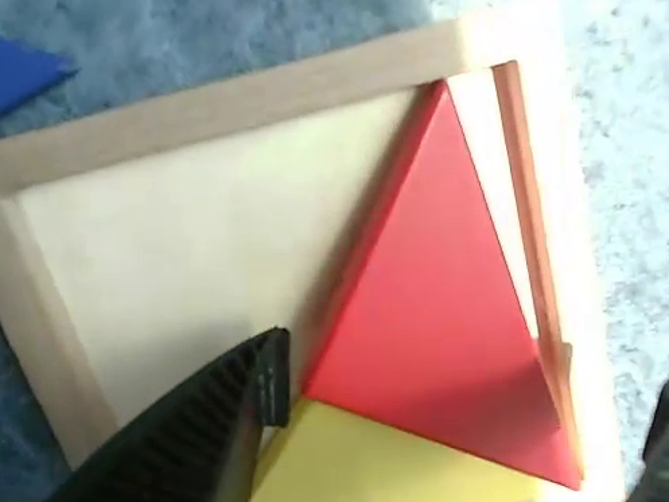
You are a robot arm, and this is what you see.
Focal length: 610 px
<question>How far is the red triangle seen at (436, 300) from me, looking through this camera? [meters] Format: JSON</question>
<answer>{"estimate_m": 0.128}</answer>
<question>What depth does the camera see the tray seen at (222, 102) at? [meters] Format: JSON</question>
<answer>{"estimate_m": 0.114}</answer>
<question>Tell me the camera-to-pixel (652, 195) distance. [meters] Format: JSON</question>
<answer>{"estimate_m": 0.137}</answer>
